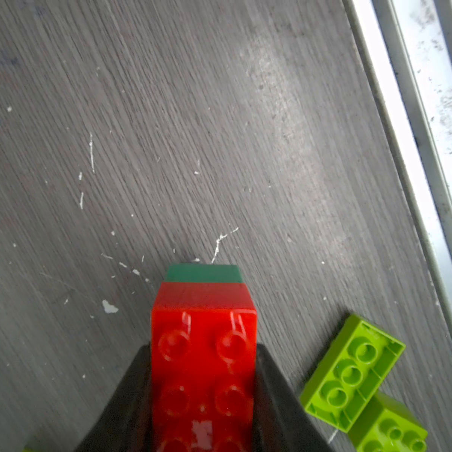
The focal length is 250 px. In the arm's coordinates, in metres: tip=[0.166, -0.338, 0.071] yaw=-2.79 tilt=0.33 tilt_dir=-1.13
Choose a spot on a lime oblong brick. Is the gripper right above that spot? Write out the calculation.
Lime oblong brick: at (360, 358)
Where the gripper would land: (197, 360)
Error right in the picture ~ 0.098 m
Error up in the picture ~ -0.039 m
Picture right, in the arm's axes = (cos(yaw), sin(yaw)) = (cos(-2.79), sin(-2.79)) = (-0.939, -0.344)
Picture up, in the arm's axes = (-sin(yaw), cos(yaw)) = (0.344, -0.939)
Move = error right * picture right + error up * picture up = 0.098 * (-0.939, -0.344) + (-0.039) * (0.344, -0.939) = (-0.105, 0.003) m
New position = tip + move = (0.166, -0.338) + (-0.105, 0.003) = (0.061, -0.335) m
Length of the move = sqrt((-0.105)**2 + 0.003**2) = 0.105 m
Lined up (within 0.02 m)? 0.105 >= 0.02, so no
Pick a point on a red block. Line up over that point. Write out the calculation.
Red block: at (202, 316)
Where the gripper would land: (197, 360)
Error right in the picture ~ 0.002 m
Error up in the picture ~ 0.028 m
Picture right, in the arm's axes = (cos(yaw), sin(yaw)) = (cos(-2.79), sin(-2.79)) = (-0.939, -0.344)
Picture up, in the arm's axes = (-sin(yaw), cos(yaw)) = (0.344, -0.939)
Move = error right * picture right + error up * picture up = 0.002 * (-0.939, -0.344) + 0.028 * (0.344, -0.939) = (0.008, -0.027) m
New position = tip + move = (0.166, -0.338) + (0.008, -0.027) = (0.174, -0.365) m
Length of the move = sqrt(0.008**2 + (-0.027)**2) = 0.028 m
Already lined up (within 0.02 m)? 0.028 >= 0.02, so no
